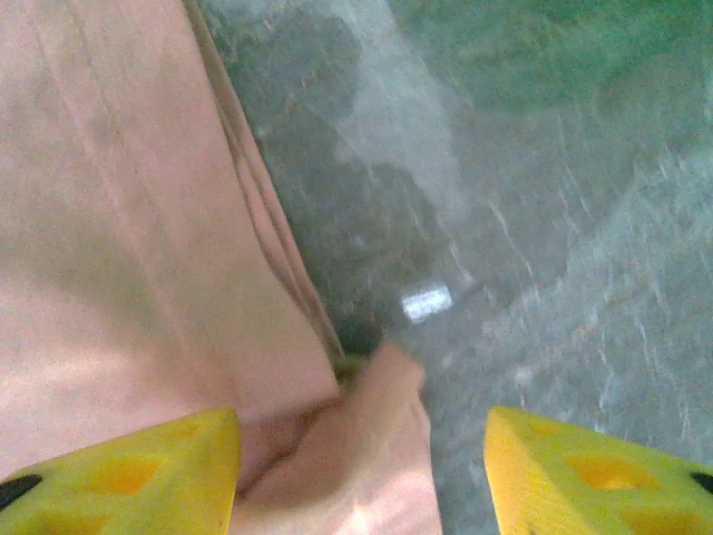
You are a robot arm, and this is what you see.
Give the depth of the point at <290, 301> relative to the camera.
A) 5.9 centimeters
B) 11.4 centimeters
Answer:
B)
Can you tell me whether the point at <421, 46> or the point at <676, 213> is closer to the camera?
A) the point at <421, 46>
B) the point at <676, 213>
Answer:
A)
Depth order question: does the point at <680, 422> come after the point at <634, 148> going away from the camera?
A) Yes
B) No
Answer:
A)
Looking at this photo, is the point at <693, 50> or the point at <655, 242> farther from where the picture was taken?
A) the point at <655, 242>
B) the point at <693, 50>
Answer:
A)
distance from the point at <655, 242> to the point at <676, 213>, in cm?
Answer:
1.0 centimeters
